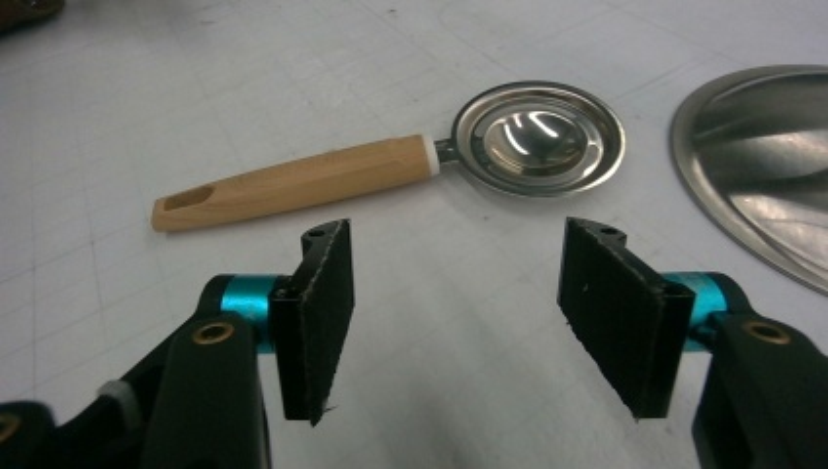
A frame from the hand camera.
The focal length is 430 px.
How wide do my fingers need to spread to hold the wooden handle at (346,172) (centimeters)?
1.9cm wide.
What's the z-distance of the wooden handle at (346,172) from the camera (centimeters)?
17.5cm or so.
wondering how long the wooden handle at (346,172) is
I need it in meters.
Maybe 0.121m.
